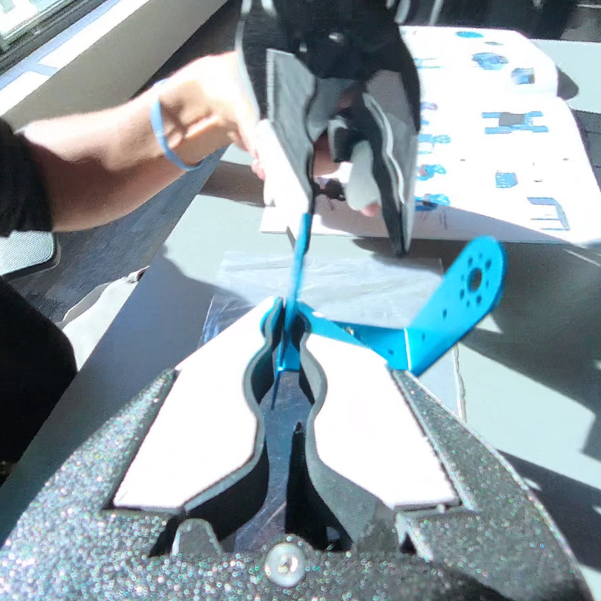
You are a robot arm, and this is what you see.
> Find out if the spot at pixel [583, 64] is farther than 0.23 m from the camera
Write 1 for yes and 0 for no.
1
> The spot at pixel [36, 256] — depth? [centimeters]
47.3
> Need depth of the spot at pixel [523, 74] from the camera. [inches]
16.6
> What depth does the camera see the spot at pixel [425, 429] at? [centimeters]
7.6
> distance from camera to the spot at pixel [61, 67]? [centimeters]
155.2
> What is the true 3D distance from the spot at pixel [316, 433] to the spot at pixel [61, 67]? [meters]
2.029
